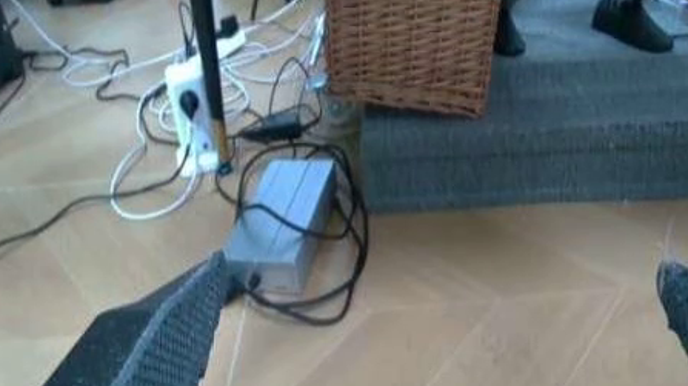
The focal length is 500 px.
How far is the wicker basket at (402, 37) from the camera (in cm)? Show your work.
Actual size ≈ 28.1 cm
Endpoints: (328, 28), (491, 48)
Size in pixels = √((491 − 328)² + (48 − 28)²) = 164 px
Distance = focal length × actual size / size in pixels = 500 × 28.1 / 164 = 85.7 cm
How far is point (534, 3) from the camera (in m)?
1.326
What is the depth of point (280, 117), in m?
1.163
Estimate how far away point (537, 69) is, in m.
1.043
